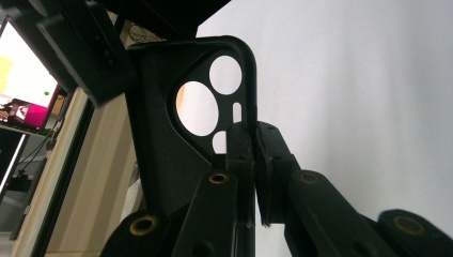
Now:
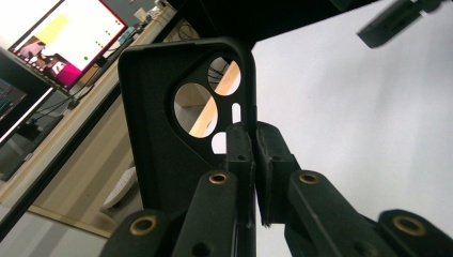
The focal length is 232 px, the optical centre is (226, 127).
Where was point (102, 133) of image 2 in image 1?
[90, 162]
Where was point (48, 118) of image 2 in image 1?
[33, 164]
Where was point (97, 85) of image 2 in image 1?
[68, 116]
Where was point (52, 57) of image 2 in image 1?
[11, 104]
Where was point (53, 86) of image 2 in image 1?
[25, 131]
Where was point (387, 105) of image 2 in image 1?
[329, 62]
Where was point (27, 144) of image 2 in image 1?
[23, 196]
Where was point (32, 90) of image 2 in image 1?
[5, 144]
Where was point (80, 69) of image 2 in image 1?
[45, 105]
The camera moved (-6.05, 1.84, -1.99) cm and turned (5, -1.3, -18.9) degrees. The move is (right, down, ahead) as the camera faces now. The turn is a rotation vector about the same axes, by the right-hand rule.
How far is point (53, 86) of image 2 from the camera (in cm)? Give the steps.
Same point in image 1: (25, 131)
Lens distortion: small
With the camera's turn undone = (25, 131) rotated by (-5, 1.3, 18.9) degrees = (41, 88)
Parallax in x = 41 − 53 = -12 px
Pixels from centre = 41 − 226 = -185 px
Depth = (focal length × move right − pixels from centre × move ahead) ÷ parallax = (232 × (-6.05) − (-185) × (-1.99)) ÷ (-12) = (-1403.6 − 368.15) ÷ (-12) = -1771.75 ÷ (-12) = 147.6 cm
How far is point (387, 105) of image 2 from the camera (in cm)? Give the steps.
Same point in image 1: (329, 62)
Lens distortion: small
With the camera's turn undone = (329, 62) rotated by (-5, 1.3, 18.9) degrees = (346, 120)
Parallax in x = 346 − 387 = -41 px
Pixels from centre = 346 − 226 = 120 px
Depth = (focal length × move right − pixels from centre × move ahead) ÷ parallax = (232 × (-6.05) − 120 × (-1.99)) ÷ (-41) = (-1403.6 − (-238.8)) ÷ (-41) = -1164.8 ÷ (-41) = 28.4 cm
